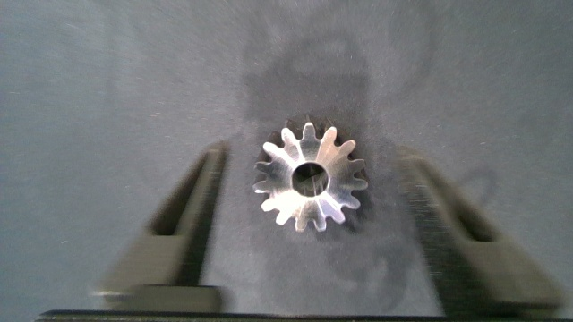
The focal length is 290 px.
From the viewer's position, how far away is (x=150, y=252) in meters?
0.072

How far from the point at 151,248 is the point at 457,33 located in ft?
0.510

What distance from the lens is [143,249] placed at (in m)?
0.073

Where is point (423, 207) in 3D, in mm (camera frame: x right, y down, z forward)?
(45, 15, 95)

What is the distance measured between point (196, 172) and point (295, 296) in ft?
0.382

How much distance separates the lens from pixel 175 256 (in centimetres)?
7.1

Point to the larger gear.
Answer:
(310, 177)

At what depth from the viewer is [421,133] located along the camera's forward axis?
14.9cm

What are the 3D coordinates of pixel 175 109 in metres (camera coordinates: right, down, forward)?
(-0.058, -0.027, 0.151)

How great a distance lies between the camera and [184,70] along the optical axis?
0.476 feet

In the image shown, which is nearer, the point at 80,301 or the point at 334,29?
the point at 334,29

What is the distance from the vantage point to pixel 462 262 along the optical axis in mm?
74

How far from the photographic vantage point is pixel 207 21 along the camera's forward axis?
0.455 feet

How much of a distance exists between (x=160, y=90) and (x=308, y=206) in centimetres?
9.5

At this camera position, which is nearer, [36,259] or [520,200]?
[520,200]

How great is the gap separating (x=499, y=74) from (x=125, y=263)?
17.3 centimetres

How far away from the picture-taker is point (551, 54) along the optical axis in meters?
0.137

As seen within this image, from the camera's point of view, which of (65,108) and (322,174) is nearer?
(322,174)
